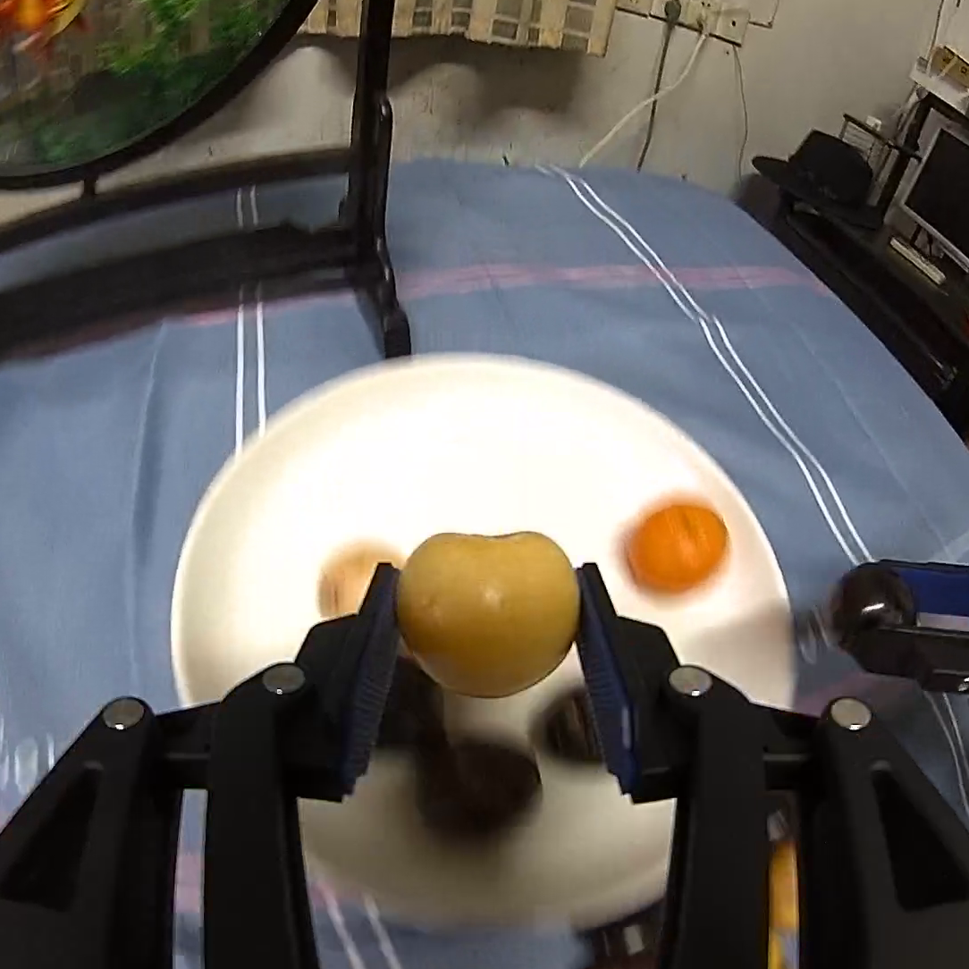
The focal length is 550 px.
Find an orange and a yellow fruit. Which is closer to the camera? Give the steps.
Orange: at (675, 548), depth ≈ 21.7 cm
Yellow fruit: at (486, 612), depth ≈ 9.7 cm
Comparison: 9.7 < 21.7
Answer: yellow fruit
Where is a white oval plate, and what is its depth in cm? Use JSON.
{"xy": [402, 451], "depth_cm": 26.6}
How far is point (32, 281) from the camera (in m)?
0.248
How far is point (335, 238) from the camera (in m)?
0.326
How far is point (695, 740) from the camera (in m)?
0.063
